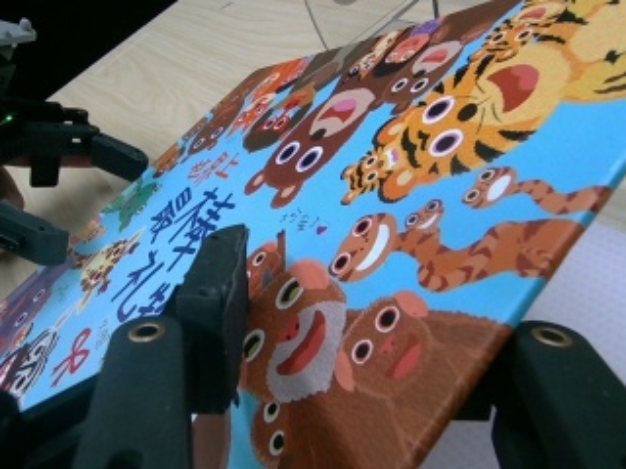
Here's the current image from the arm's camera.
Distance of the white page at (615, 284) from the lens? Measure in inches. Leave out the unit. 6.3
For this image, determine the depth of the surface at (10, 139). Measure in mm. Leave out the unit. 247
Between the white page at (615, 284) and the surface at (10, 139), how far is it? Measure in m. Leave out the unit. 0.316
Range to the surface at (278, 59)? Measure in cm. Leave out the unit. 33.9
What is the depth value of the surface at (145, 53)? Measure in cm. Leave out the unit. 44.6
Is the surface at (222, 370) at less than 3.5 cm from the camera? no
